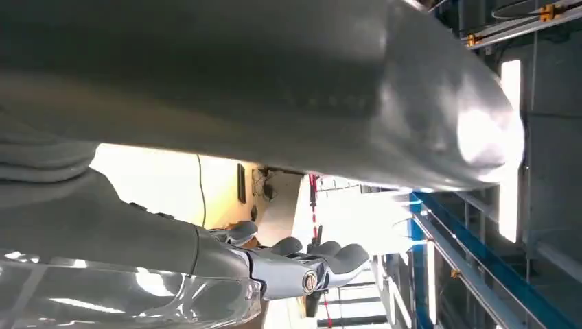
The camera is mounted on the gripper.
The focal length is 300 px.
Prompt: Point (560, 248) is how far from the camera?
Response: 2.3 meters.

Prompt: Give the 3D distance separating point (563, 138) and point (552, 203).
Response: 0.5 meters.

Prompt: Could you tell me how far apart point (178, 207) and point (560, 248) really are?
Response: 2.9 meters.

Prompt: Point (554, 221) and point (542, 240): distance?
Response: 0.2 meters.

